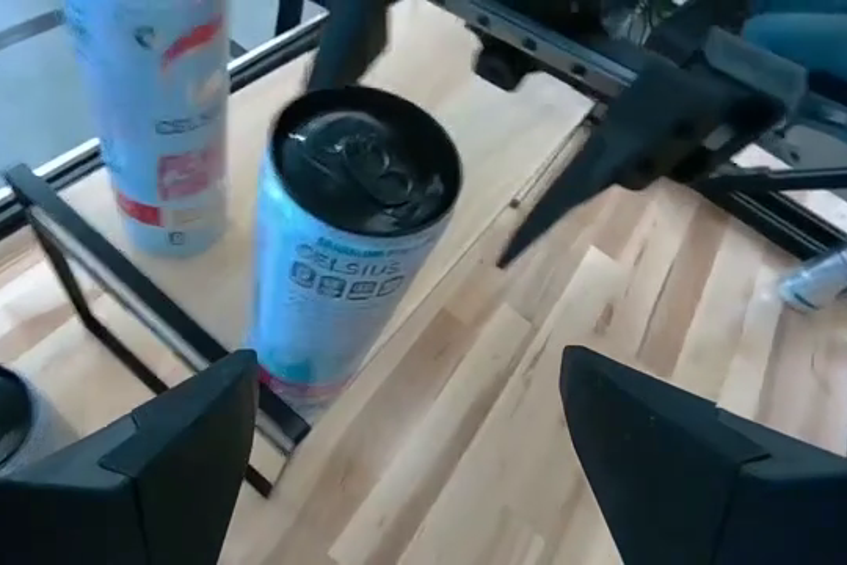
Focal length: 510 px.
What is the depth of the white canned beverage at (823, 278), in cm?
58.0
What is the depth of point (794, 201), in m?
0.67
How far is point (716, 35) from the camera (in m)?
0.15
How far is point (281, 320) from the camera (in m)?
0.17
